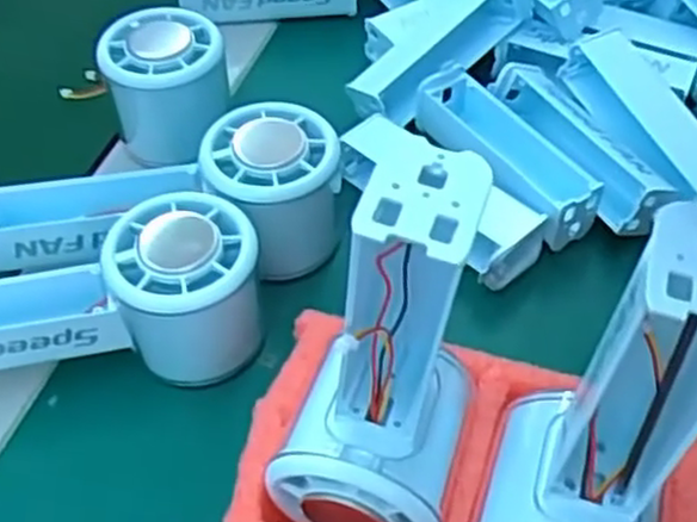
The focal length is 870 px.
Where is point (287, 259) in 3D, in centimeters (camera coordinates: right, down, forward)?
(-2.7, -0.1, 37.6)

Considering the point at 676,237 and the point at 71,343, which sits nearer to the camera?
the point at 676,237

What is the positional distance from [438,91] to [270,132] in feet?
0.335

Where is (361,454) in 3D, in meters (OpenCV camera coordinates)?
(0.004, 0.057, 0.253)

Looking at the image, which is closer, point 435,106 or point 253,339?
point 253,339

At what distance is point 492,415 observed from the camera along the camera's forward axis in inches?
11.45

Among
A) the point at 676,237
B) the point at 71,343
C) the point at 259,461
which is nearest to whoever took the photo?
the point at 676,237

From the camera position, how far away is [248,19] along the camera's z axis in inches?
19.87

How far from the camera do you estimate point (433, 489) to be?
261 mm

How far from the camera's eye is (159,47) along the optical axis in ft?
1.340

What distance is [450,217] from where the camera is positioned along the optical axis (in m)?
0.187

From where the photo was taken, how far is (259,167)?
346 mm

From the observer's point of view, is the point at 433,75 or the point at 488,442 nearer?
the point at 488,442

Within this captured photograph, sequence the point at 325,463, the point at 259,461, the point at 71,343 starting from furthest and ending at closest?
the point at 71,343, the point at 259,461, the point at 325,463

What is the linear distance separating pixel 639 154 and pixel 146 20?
23.7cm

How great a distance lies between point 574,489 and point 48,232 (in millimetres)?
231

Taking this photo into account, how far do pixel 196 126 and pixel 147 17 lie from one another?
56 mm

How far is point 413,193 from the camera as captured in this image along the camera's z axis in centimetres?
19.0

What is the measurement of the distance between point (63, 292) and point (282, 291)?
0.092 metres

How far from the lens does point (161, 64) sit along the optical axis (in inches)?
15.33

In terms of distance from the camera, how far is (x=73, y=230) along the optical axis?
35.8 centimetres

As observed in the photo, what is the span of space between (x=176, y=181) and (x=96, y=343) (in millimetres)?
81

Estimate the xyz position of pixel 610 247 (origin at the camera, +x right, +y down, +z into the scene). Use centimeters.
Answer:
(11.7, -0.6, 38.8)
